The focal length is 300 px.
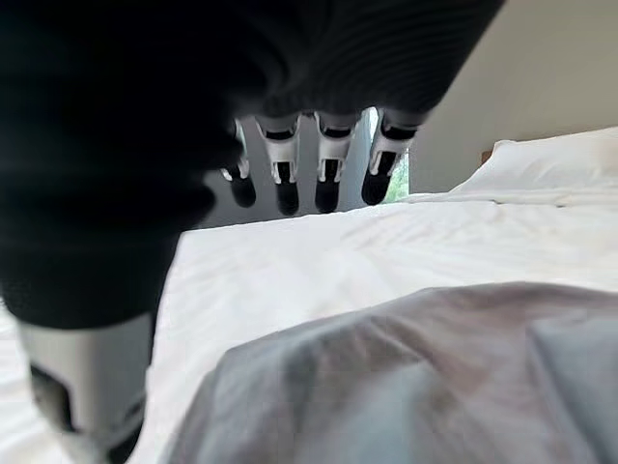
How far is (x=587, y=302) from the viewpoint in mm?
189

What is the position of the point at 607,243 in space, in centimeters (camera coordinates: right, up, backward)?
(43.4, 0.5, -41.9)

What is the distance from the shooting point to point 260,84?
2.37 inches

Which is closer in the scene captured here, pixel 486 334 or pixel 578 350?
pixel 578 350

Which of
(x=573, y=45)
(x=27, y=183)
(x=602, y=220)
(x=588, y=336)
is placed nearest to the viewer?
(x=27, y=183)

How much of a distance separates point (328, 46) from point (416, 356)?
0.488 feet

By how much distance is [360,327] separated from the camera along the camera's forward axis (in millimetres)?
181

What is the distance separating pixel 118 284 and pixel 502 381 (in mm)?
166

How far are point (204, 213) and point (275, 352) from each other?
4.78 inches

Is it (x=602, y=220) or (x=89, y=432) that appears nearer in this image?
(x=89, y=432)

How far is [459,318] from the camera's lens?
188 millimetres

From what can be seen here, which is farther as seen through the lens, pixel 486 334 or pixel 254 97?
pixel 486 334

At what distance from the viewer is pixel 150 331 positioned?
6.6 centimetres

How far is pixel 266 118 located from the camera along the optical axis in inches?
4.13

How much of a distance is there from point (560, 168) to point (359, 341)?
133.2 cm

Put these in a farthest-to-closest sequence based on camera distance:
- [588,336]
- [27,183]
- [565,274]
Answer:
[565,274], [588,336], [27,183]

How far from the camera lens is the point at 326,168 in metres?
0.164

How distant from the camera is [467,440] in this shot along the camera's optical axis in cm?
11.6

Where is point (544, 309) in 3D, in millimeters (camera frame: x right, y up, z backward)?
(154, -39, -188)

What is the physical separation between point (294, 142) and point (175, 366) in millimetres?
199

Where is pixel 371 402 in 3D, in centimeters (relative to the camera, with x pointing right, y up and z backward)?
(3.4, -6.8, -13.4)

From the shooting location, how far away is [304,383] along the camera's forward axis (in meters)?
0.146

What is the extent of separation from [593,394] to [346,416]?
4.11 inches
